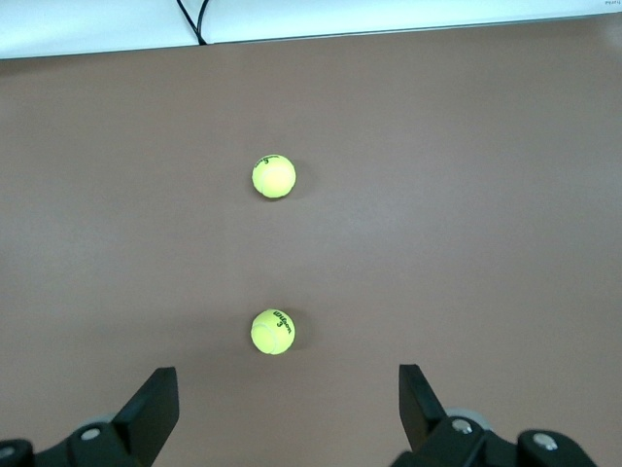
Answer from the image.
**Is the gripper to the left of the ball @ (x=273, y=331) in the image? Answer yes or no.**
No.

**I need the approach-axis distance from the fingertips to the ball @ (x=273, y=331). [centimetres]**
38.6 cm or so.

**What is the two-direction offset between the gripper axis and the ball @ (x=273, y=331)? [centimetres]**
You'd move 4.5 cm left and 12.9 cm down.

